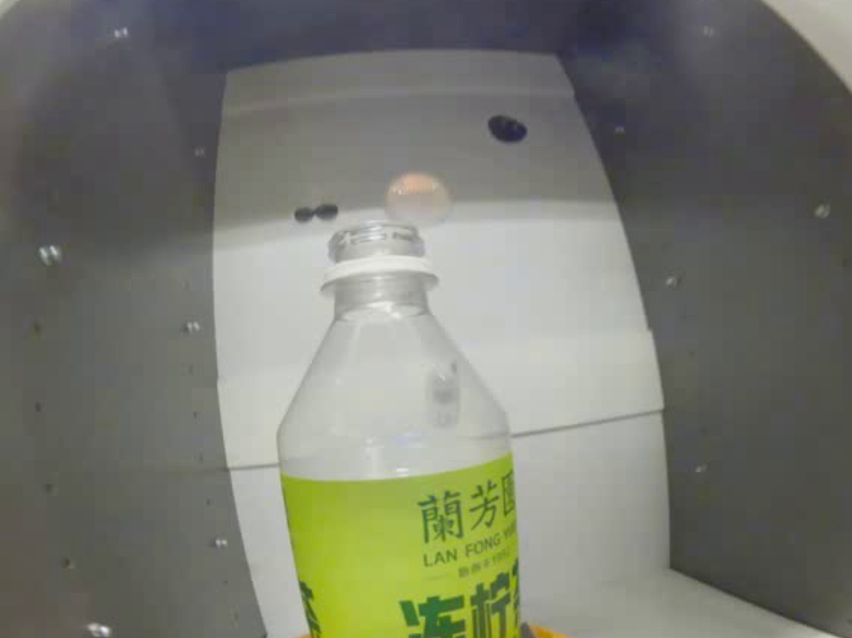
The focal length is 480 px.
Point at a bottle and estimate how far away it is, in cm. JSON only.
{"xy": [398, 468], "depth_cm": 9.5}
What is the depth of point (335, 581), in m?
0.098
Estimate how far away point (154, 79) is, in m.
0.213
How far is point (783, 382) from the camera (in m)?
0.217
